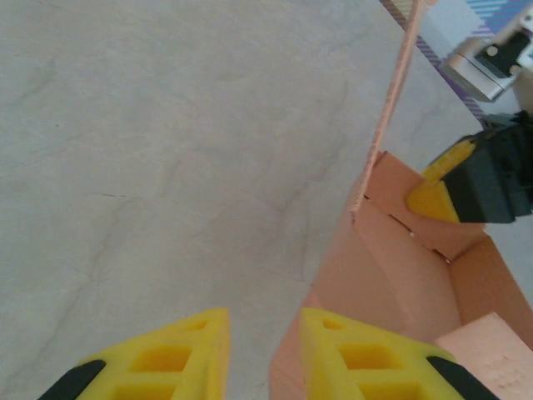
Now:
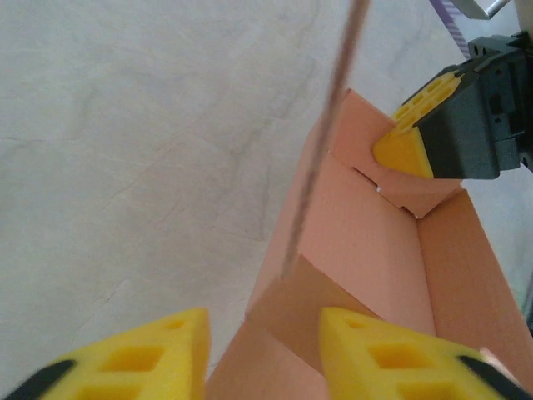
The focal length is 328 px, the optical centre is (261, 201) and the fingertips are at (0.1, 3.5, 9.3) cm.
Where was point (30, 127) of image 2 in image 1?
[135, 188]
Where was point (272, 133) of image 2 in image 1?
[310, 193]
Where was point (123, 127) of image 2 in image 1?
[197, 188]
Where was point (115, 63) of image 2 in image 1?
[193, 142]
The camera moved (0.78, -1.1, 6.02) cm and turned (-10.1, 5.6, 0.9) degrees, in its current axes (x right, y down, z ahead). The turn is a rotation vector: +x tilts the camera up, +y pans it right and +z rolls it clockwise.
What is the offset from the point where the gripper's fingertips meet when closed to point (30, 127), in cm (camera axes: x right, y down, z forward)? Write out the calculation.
In image 1: (135, 188)
Lens distortion: small
Corrected for the turn = (135, 188) rotated by (10.1, -5.6, -0.9) degrees = (92, 130)
Disparity in x = 92 - 30 = 62 px
Pixels from centre = 92 - 261 = -169 px
Depth = (focal length * move right - pixels from centre * move ahead) / disparity = (328 * 0.78 - (-169) * 6.02) / 62 = (255.84 - (-1017.38)) / 62 = 1273.22 / 62 = 20.5 cm
Right of the camera: about -14.6 cm
Down from the camera: about -4.7 cm
Offset = (right, down, depth) - fingertips = (-14.6, -4.7, 20.5) - (0.1, 3.5, 9.3) = (-14.7, -8.2, 11.2) cm
Between the fingers? no
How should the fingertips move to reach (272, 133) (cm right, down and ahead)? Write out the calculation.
In image 1: (310, 193)
Lens distortion: small
Corrected for the turn = (310, 193) rotated by (10.1, -5.6, -0.9) degrees = (278, 134)
Disparity in x = 278 - 272 = 6 px, too small to triangulate
Depth: about 28.7 cm
Right of the camera = (x - centre x) * depth / focal length = (272 - 261) * 28.7 / 328 = 1.0 cm
Down from the camera = (y - centre y) * depth / focal length = (133 - 201) * 28.7 / 328 = -5.9 cm
Offset = (right, down, depth) - fingertips = (1.0, -5.9, 28.7) - (0.1, 3.5, 9.3) = (0.9, -9.4, 19.4) cm
Between the fingers? no
